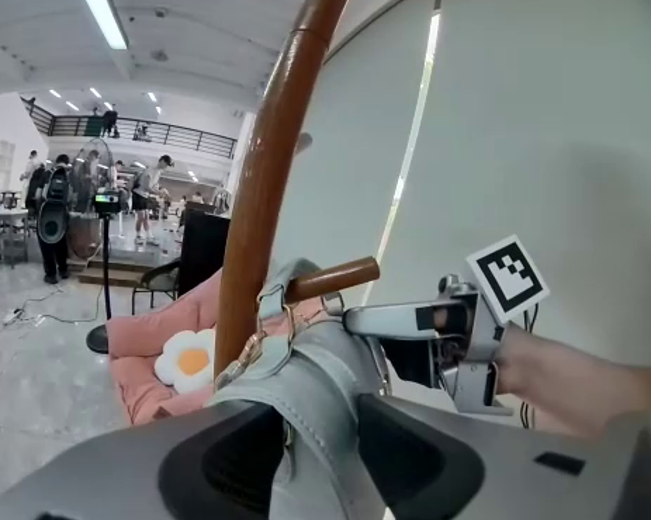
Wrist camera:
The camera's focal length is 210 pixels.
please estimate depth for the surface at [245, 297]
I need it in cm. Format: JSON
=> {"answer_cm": 14}
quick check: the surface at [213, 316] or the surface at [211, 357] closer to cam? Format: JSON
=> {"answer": "surface at [211, 357]"}
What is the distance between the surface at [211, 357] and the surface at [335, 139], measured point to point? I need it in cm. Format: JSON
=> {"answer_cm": 124}
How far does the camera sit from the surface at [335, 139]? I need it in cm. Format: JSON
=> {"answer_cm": 112}
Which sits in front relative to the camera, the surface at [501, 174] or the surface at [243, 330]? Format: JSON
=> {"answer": "surface at [243, 330]"}
